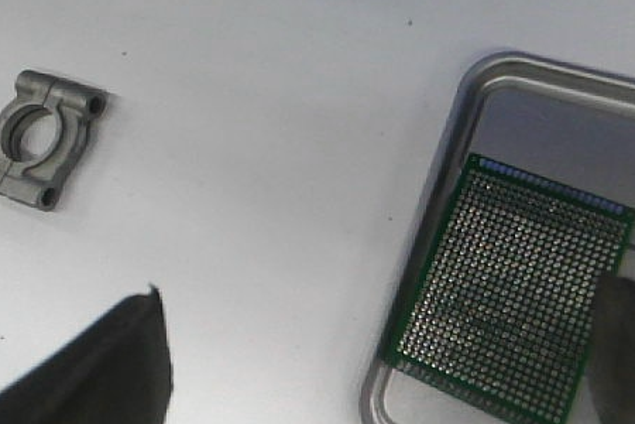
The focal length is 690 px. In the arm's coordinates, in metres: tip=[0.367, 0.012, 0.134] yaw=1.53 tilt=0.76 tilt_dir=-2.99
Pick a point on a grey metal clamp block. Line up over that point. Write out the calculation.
Grey metal clamp block: at (33, 181)
Spot straight below the gripper: (449, 381)
Offset right in the picture: about -0.159 m
Offset up in the picture: about 0.079 m
Picture right, in the arm's axes = (cos(yaw), sin(yaw)) = (cos(1.53), sin(1.53)) = (0.041, 0.999)
Picture up, in the arm's axes = (-sin(yaw), cos(yaw)) = (-0.999, 0.041)
Move = offset right * picture right + offset up * picture up = -0.159 * (0.041, 0.999) + 0.079 * (-0.999, 0.041) = (-0.085, -0.156) m
Goal = tip + move = (0.367, 0.012) + (-0.085, -0.156) = (0.282, -0.144) m
Distance to move = sqrt((-0.085)^2 + (-0.156)^2) = 0.178 m
Lined up already (within 0.02 m)? 0.178 >= 0.02, so no
